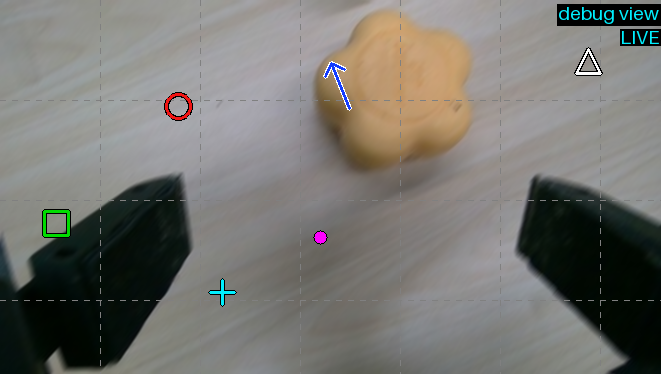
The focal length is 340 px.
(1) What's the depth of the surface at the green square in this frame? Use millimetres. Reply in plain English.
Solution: Approximately 151 mm.
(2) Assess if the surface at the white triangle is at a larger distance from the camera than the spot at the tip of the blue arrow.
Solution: yes
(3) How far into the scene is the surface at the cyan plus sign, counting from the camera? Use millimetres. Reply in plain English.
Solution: Close to 148 mm.
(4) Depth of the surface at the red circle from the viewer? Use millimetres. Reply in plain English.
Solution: The depth is 162 mm.
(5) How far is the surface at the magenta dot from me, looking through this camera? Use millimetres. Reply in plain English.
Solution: Around 154 mm.
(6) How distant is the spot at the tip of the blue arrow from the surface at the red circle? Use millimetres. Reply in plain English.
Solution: That's roughly 81 mm.
